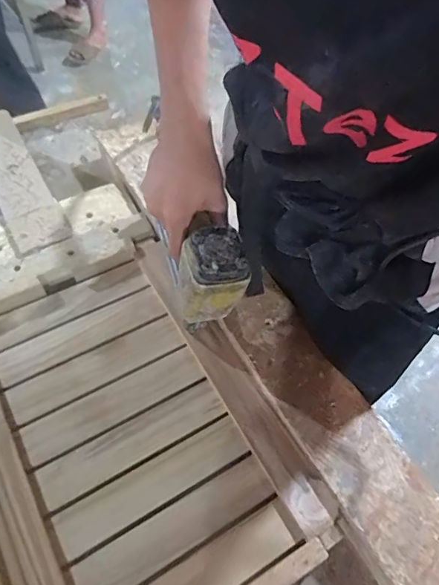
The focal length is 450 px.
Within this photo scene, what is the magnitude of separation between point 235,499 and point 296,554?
0.263 feet

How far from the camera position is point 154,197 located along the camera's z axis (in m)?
0.451

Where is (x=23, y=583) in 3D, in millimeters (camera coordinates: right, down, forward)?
(-177, 265, 415)

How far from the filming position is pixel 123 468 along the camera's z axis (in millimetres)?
483

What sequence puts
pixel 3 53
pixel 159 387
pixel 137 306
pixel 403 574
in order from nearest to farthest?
1. pixel 403 574
2. pixel 159 387
3. pixel 137 306
4. pixel 3 53

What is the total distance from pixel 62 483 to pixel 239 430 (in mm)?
191

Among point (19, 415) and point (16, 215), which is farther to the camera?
point (16, 215)

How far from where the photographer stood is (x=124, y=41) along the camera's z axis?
234.2 cm

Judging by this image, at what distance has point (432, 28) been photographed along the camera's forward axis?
16.4cm

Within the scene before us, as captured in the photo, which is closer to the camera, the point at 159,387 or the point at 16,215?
the point at 159,387

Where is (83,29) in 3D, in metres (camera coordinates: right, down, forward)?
(-0.713, -1.395, 2.501)

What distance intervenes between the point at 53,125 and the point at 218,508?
701 millimetres

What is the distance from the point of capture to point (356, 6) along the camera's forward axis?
17.7cm

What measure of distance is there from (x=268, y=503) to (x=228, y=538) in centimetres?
5.2

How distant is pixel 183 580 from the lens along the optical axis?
1.378 feet

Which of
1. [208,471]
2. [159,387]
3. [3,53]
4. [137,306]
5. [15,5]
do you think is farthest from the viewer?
[15,5]

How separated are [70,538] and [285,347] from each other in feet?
0.982

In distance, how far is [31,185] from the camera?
689 mm

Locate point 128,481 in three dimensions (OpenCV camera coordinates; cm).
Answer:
(-9.5, 19.9, 47.6)

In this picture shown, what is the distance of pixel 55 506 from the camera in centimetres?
46.0

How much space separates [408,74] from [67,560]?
1.581ft

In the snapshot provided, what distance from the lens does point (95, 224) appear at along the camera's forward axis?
2.174 ft

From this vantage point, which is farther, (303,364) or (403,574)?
(303,364)
